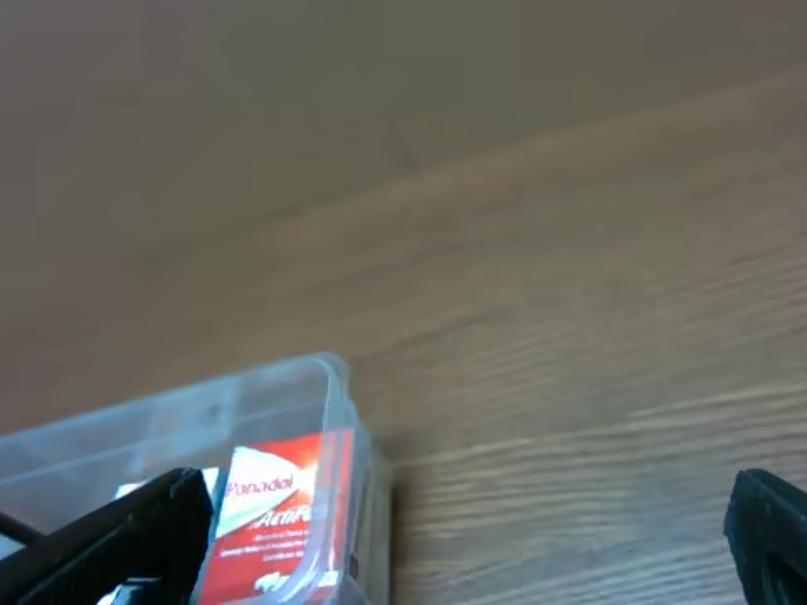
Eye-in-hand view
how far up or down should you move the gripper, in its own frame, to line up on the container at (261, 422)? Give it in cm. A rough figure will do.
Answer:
13 centimeters down.
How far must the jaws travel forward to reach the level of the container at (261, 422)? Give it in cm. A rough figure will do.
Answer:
Approx. 20 centimeters.
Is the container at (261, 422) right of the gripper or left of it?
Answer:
Left.
